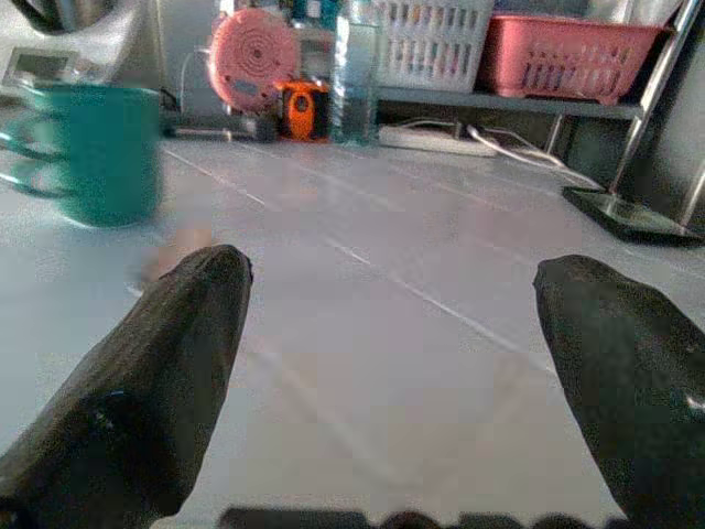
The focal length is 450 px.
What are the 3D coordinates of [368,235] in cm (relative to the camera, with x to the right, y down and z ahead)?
(1.3, -1.9, 33.6)

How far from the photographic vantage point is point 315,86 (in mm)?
644

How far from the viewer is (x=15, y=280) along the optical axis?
235 millimetres

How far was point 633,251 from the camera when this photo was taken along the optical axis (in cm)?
36.4

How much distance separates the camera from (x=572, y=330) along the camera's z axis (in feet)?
0.28

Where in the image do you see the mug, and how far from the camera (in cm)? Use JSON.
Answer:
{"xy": [95, 153], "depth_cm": 28.1}

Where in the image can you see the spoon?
(176, 251)

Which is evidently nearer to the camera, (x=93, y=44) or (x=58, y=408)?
(x=58, y=408)

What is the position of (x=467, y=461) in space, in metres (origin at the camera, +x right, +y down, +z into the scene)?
(0.040, 0.068, 0.150)

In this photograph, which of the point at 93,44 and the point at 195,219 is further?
the point at 93,44

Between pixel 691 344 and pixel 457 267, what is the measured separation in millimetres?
234

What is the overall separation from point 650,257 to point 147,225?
1.275 ft

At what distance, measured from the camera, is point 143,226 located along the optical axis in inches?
12.37

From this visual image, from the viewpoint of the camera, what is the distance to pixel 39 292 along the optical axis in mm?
226

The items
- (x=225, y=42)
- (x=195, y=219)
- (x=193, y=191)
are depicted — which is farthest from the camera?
(x=225, y=42)

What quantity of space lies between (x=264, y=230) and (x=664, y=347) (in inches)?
11.18

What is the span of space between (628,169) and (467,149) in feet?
1.11

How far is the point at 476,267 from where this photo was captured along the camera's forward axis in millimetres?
300

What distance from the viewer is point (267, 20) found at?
650mm
